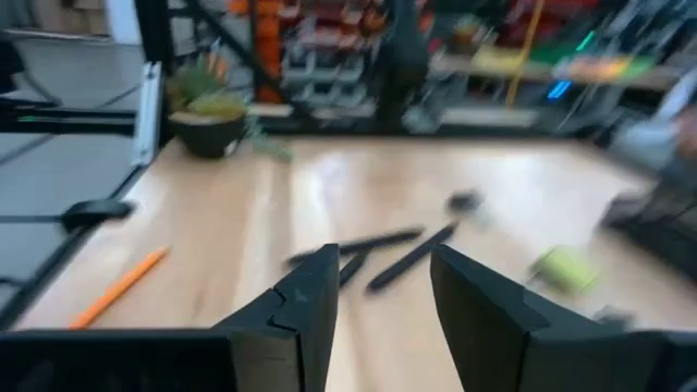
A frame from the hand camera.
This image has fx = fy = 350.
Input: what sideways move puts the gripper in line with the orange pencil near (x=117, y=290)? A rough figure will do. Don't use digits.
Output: Left: nineteen centimetres.
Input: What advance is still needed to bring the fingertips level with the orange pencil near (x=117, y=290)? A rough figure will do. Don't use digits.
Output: Twelve centimetres.
